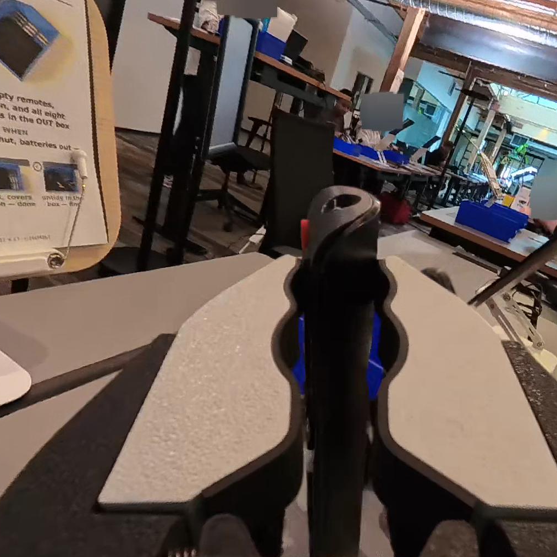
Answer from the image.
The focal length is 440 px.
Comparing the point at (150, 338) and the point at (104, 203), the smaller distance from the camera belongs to the point at (104, 203).
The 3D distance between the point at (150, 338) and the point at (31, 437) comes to 0.184 m.
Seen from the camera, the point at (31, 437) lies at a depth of 0.384 m.
